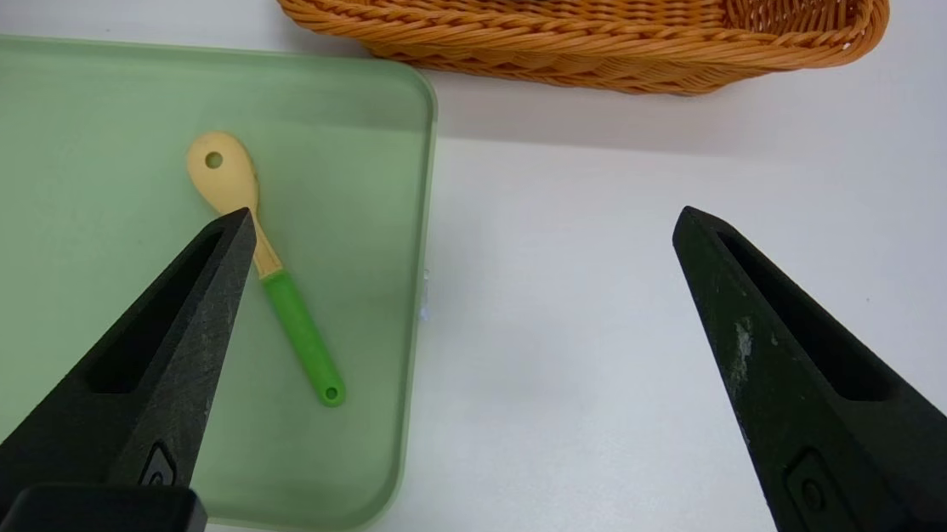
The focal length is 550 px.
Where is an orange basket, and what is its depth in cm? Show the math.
Position in the image: (589, 42)
Edges: (290, 17), (888, 17)
Apparent size = 888 - 290 = 598 px
Actual size ≈ 28.1 cm
Depth = focal length × actual size / apparent size = 550 × 28.1 / 598 = 25.8 cm
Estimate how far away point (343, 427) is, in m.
0.292
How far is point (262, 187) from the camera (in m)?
0.331
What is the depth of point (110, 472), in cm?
6.2
